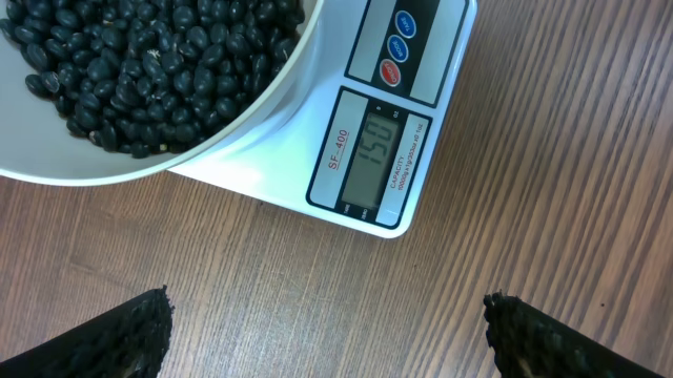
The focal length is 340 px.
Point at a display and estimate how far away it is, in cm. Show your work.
Position in the image: (370, 168)
Endpoints: (358, 205), (385, 117)
Span in pixels = √((385 − 358)² + (205 − 117)²) = 92 px
Real span ≈ 5.1 cm
Distance = focal length × real span / span in pixels = 340 × 5.1 / 92 = 18.8 cm
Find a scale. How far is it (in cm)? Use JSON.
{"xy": [330, 161], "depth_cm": 18.8}
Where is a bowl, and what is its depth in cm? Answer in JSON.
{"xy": [49, 158], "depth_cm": 12.8}
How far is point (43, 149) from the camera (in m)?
0.132
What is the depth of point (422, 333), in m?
0.210
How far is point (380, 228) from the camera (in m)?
0.193
